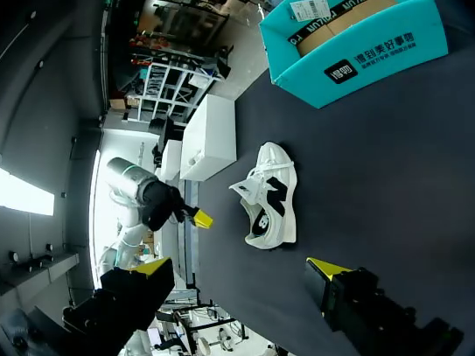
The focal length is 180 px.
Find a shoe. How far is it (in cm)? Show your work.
Pixel: (266, 191)
Edges: (240, 203), (294, 188)
Apparent span = sqrt((294 - 240)^2 + (203 - 188)^2) = 56 px
Physical span: about 14.1 cm
Distance from the camera = focal length * physical span / apparent span = 180 * 14.1 / 56 = 45.3 cm
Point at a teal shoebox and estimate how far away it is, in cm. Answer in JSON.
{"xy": [326, 74], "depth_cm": 27.3}
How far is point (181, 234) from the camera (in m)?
1.48
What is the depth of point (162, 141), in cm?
373.5
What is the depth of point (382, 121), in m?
0.26
